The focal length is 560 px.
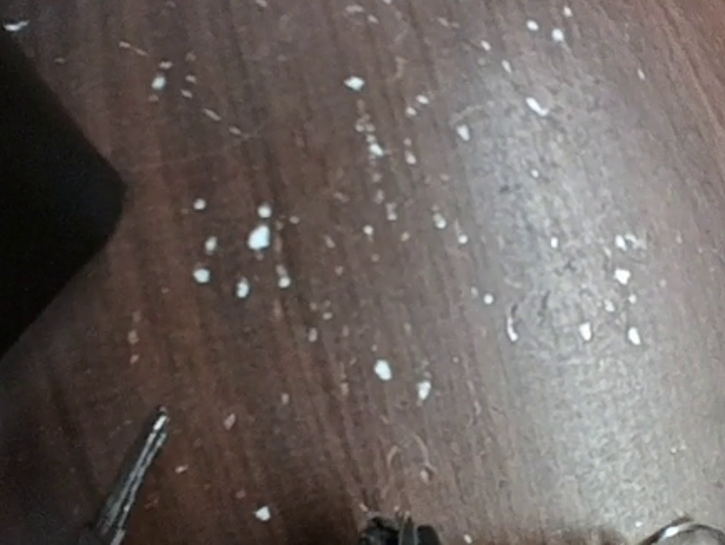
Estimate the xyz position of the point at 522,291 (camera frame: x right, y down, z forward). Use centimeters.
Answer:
(3.6, 0.4, 12.5)

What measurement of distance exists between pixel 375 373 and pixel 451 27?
0.293ft

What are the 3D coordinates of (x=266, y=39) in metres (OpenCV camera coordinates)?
(-0.025, -0.059, 0.134)

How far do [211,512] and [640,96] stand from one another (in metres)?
0.15

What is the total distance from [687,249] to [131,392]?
0.14 meters

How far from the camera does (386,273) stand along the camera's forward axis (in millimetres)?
125

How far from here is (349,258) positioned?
125 millimetres

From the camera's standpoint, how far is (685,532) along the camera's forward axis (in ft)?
0.38

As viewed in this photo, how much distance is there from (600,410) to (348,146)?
0.09 metres

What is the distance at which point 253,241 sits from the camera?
0.410ft

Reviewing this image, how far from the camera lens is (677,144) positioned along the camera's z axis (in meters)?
0.13

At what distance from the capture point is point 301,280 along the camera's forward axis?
124 mm

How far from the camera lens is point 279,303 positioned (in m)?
0.12

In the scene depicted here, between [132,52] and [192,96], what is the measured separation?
0.077 ft

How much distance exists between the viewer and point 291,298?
12.3cm

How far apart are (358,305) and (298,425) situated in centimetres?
3.0

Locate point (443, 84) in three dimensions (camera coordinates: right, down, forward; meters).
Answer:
(0.020, -0.047, 0.133)

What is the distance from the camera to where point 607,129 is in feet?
0.44
